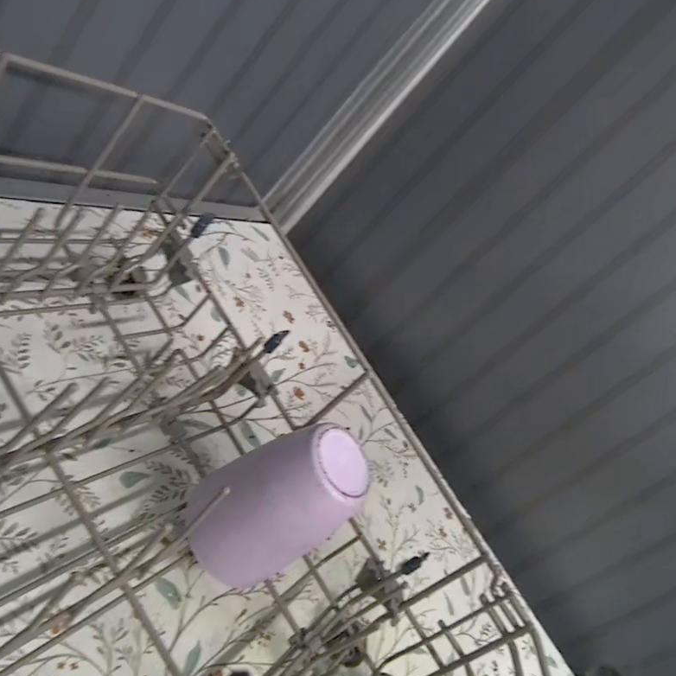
| the lavender tumbler located at x=296, y=482 est. width | 0.07 m |
| length of the lavender tumbler located at x=296, y=482 | 0.12 m |
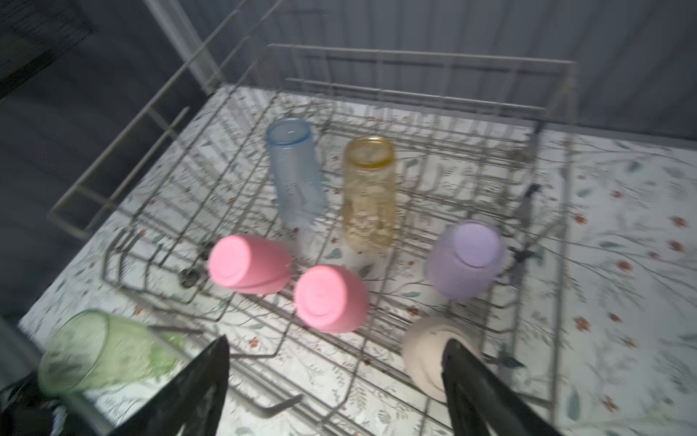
| the blue cup located at x=296, y=176 est. width | 0.07 m |
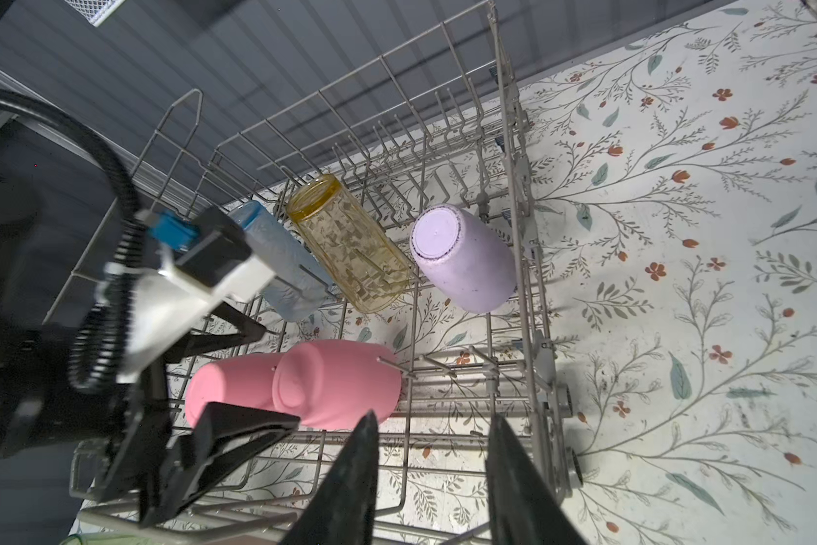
| the lavender cup located at x=460, y=254 est. width | 0.06 m |
